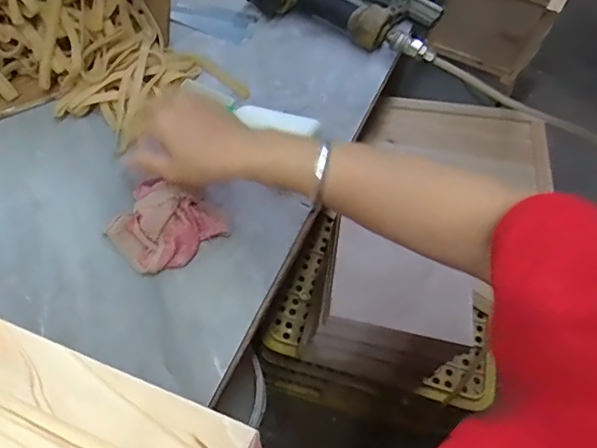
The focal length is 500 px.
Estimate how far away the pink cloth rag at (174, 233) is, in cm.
51.7
